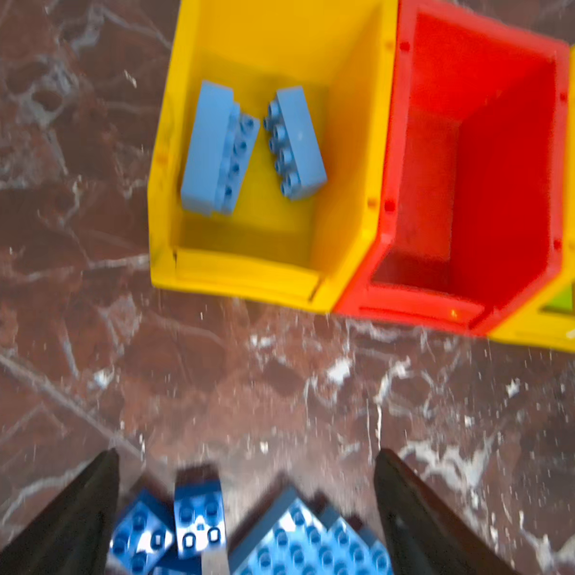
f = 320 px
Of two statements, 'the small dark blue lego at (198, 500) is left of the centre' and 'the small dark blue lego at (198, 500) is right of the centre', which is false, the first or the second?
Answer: the second
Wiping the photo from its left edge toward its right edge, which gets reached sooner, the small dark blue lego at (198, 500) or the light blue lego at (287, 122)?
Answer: the small dark blue lego
